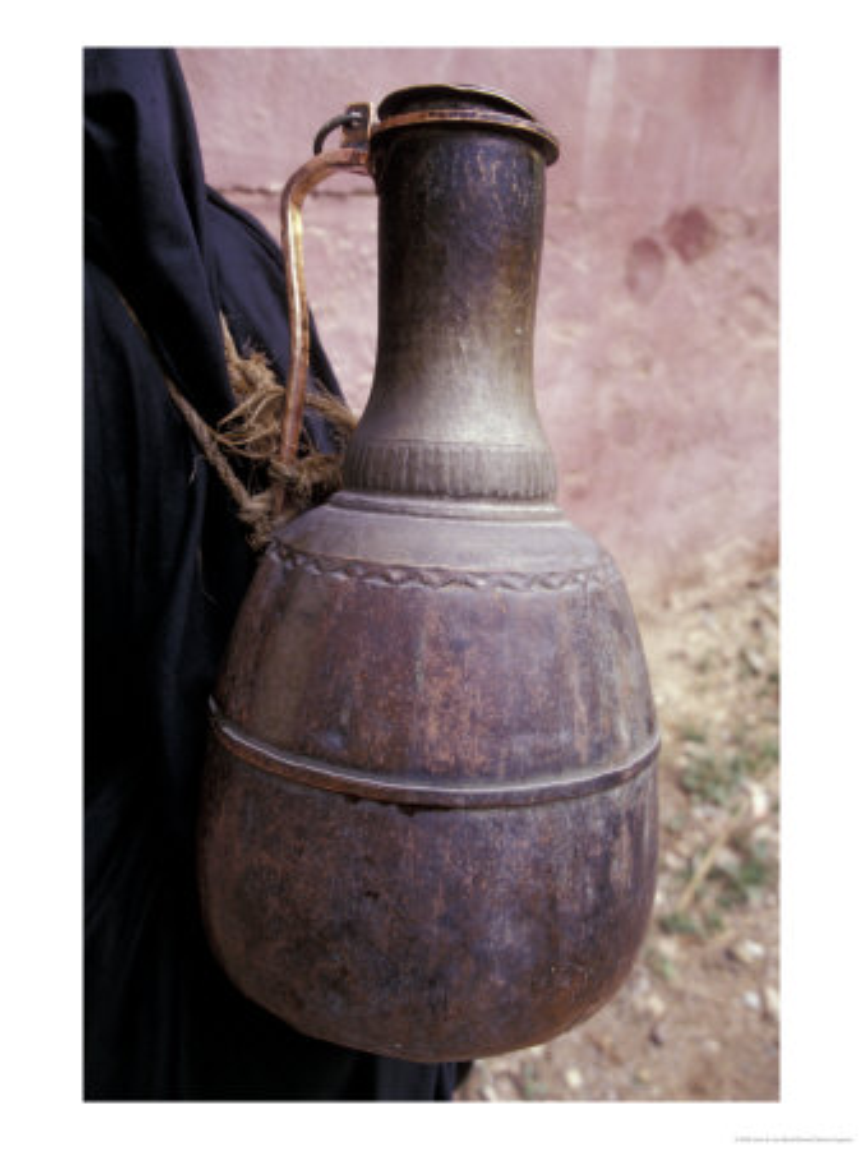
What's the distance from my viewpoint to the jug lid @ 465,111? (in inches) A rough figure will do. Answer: 23 in
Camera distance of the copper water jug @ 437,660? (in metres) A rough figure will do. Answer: 0.58 m
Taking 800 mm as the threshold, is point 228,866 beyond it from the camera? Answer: No
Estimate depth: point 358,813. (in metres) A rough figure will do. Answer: 0.57 m
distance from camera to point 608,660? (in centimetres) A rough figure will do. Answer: 61 cm
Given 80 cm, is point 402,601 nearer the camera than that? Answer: Yes
